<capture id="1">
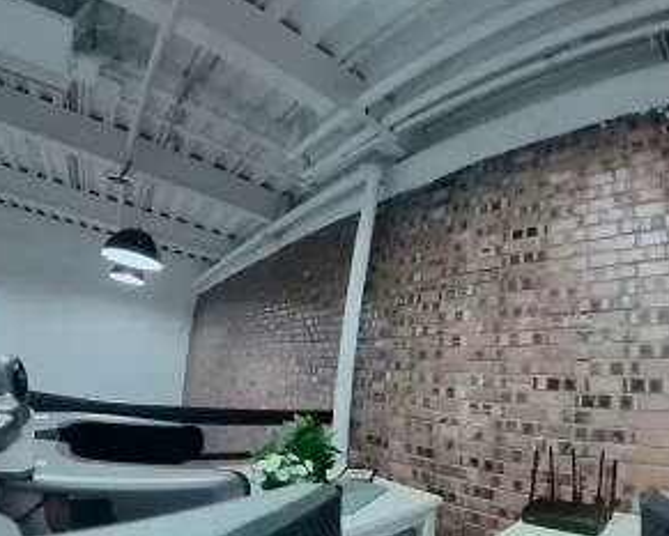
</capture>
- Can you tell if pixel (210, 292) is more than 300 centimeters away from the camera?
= yes
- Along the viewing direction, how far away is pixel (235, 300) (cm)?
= 459
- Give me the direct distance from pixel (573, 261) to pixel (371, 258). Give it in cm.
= 135
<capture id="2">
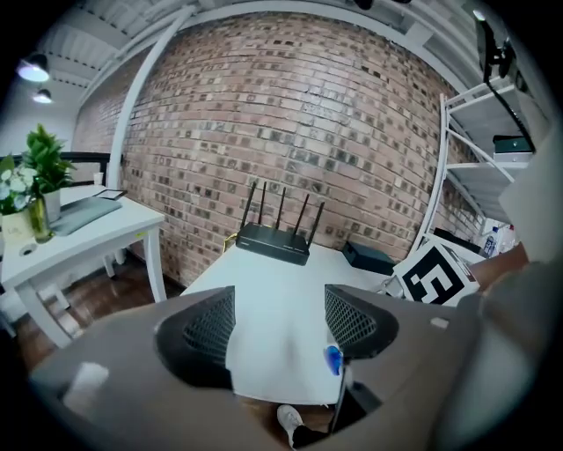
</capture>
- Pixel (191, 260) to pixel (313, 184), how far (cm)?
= 90
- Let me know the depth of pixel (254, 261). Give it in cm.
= 38
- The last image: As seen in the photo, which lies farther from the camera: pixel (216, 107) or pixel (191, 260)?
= pixel (191, 260)
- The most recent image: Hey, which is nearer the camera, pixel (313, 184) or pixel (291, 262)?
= pixel (291, 262)
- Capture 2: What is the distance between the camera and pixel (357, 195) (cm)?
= 58
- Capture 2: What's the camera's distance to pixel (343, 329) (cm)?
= 6
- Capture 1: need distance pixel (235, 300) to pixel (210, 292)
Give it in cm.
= 151
